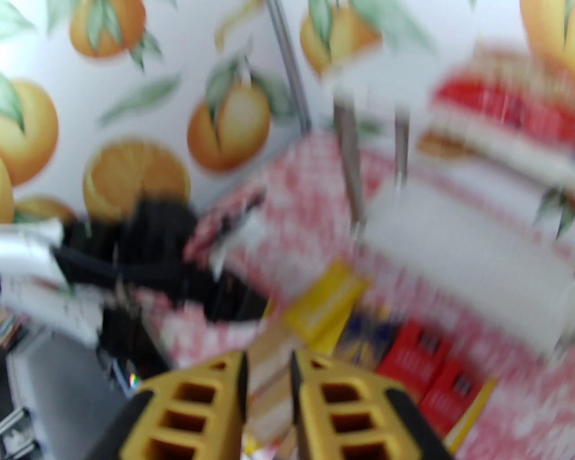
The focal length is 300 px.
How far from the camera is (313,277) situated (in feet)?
1.86

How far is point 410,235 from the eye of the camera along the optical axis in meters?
0.49

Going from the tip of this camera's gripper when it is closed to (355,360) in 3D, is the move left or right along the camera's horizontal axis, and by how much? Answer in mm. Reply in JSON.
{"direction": "right", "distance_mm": 117}

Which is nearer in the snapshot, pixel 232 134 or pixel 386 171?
pixel 386 171

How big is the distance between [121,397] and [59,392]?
0.22 m

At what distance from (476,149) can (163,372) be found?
80.2 cm

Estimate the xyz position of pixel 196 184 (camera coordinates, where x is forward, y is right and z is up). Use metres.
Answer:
(0.824, -0.203, 0.092)

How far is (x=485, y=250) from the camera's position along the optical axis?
41.5 centimetres

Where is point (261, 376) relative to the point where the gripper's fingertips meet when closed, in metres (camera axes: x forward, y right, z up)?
(0.339, -0.014, -0.203)

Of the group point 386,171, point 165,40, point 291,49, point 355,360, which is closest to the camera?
point 355,360

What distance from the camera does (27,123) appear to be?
1.466 ft

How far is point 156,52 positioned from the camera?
1.885 feet

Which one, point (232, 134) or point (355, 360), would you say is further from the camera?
point (232, 134)

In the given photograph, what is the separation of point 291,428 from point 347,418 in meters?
0.39

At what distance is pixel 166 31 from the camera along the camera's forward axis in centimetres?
56.1

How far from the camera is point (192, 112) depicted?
0.71 meters

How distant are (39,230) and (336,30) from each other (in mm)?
736

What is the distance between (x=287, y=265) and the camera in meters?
0.60

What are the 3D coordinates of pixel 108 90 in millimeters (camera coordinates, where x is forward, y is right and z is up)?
(549, -358, 282)

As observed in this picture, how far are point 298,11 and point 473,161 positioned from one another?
0.58 metres

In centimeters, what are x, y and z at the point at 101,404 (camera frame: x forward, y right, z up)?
(45.6, -35.6, -39.8)

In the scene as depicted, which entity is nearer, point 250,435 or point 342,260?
point 250,435

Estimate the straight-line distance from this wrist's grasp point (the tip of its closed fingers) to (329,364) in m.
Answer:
0.02

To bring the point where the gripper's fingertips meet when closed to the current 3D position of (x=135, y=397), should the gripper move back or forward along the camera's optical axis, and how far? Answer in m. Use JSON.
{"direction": "back", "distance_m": 0.034}

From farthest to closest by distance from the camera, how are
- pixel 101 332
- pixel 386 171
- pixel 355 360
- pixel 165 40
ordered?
pixel 386 171 > pixel 165 40 > pixel 101 332 > pixel 355 360

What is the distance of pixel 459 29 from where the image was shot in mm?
381

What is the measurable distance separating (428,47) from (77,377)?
1066 millimetres
